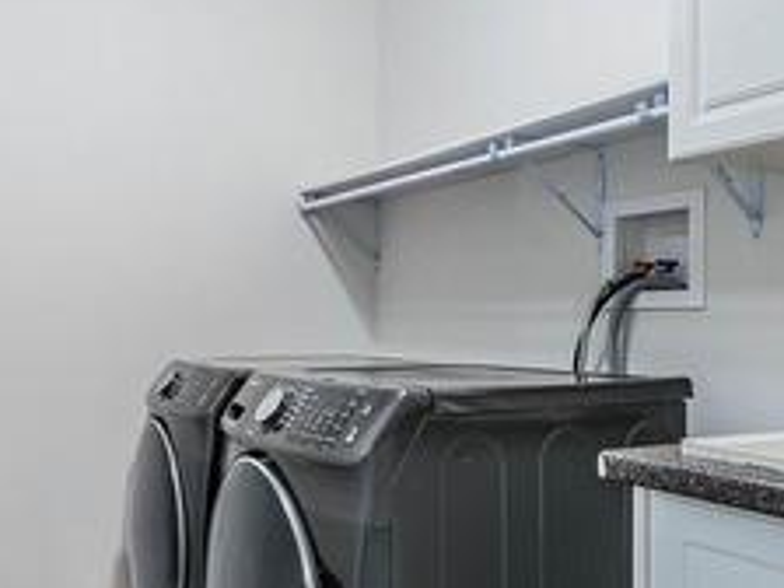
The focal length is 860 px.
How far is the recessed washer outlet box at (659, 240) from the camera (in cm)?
201.4
